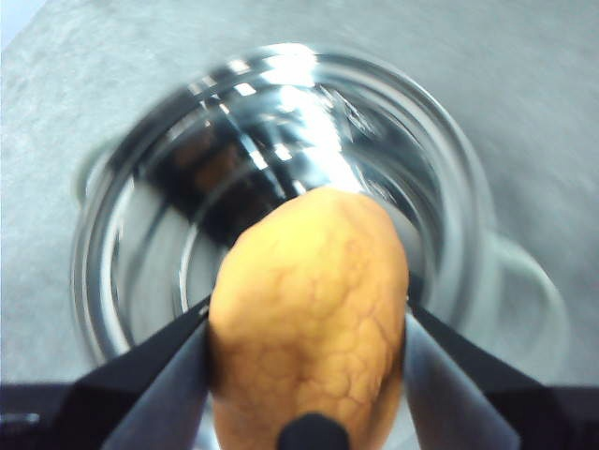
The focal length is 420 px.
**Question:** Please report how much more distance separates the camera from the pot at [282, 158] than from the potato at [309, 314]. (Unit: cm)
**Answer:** 23.2 cm

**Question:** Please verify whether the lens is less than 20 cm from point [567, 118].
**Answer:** nope

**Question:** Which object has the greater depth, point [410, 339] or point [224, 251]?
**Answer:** point [224, 251]

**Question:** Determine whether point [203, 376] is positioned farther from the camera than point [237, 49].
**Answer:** nope

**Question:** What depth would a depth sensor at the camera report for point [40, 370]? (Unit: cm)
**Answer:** 39.4 cm

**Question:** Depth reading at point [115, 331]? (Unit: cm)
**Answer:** 24.7 cm

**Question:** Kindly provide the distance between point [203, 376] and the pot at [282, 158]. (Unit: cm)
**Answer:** 23.3 cm

